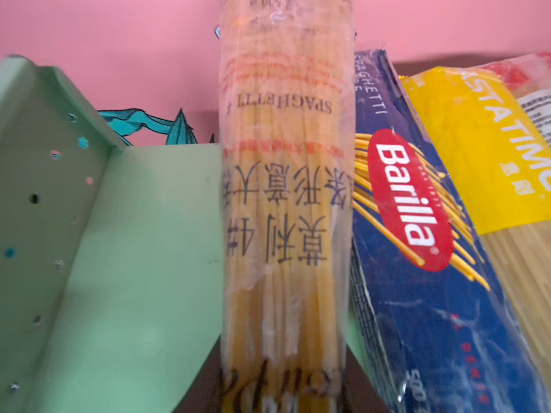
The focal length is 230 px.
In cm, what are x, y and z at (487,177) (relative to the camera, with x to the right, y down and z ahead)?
(13.4, -1.7, 14.3)

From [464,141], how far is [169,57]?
0.322m

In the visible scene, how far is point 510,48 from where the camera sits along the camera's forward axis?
0.947 ft

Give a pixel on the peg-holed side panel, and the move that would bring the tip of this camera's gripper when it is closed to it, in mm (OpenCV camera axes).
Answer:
(23, 215), offset (-142, -43, 37)

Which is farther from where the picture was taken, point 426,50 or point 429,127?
point 426,50

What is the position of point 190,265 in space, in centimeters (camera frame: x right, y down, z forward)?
(-5.8, 3.7, 16.1)

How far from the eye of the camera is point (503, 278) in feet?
0.415

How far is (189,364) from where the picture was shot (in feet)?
0.455

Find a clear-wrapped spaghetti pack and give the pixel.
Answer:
(285, 215)

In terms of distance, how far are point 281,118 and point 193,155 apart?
0.150 m

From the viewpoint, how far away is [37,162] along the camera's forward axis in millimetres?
140

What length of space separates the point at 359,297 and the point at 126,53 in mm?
354

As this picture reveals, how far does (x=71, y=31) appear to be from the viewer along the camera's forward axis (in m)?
0.262

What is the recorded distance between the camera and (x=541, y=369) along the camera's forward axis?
0.365 feet

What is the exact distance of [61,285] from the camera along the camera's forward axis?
0.156 meters

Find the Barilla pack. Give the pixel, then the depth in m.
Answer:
[420,267], 0.111 m

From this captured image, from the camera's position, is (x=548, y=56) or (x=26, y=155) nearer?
(x=26, y=155)

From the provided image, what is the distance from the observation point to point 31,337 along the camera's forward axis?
138 mm

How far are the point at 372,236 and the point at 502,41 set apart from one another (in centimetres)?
35.3

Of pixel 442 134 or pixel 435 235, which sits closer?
pixel 435 235
